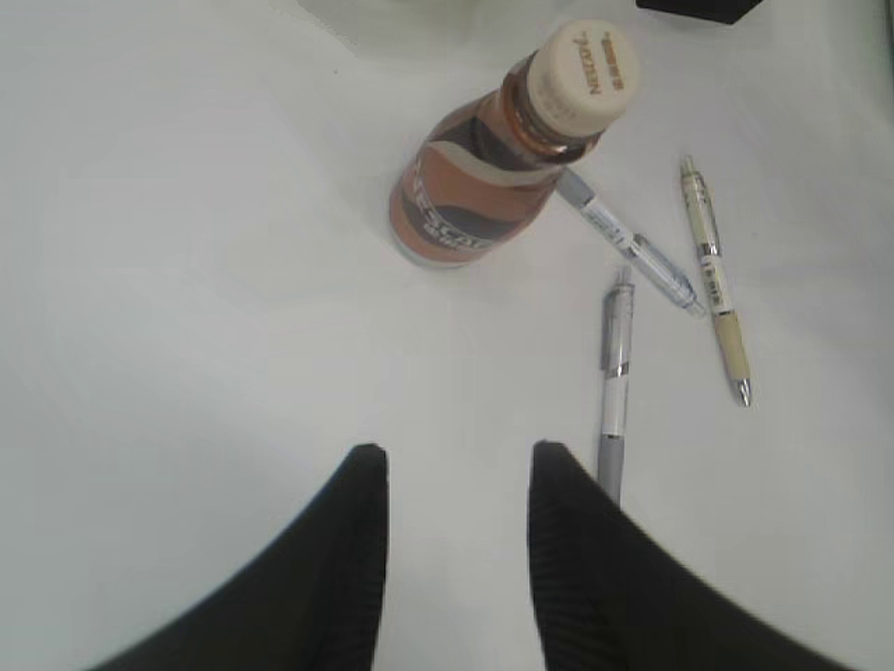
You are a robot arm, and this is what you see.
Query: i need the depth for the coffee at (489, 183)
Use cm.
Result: Depth: 26 centimetres.
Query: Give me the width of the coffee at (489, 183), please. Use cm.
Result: It's about 5 centimetres across.
